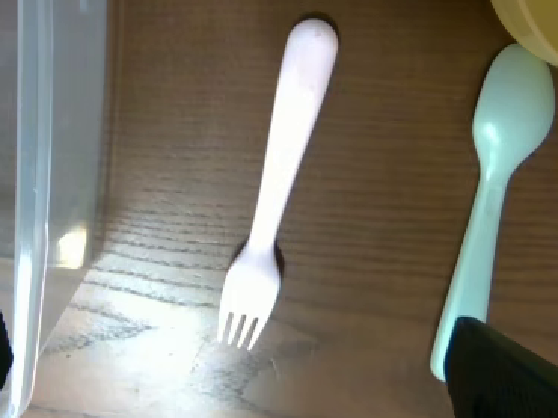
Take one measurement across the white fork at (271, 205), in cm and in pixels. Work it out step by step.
True span ≈ 15.7 cm
Edge pixels: (237, 345), (318, 20)
Span in the image = √((318 - 237)² + (345 - 20)²) = 335 px
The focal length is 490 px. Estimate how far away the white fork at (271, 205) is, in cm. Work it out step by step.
Depth = focal length × true span / span in the image = 490 × 15.7 / 335 = 23.0 cm
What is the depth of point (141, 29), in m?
0.215
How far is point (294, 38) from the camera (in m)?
0.206
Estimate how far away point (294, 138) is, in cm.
21.5
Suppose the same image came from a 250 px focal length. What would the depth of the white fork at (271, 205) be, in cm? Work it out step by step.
Depth = focal length × true span / span in the image = 250 × 15.7 / 335 = 11.7 cm
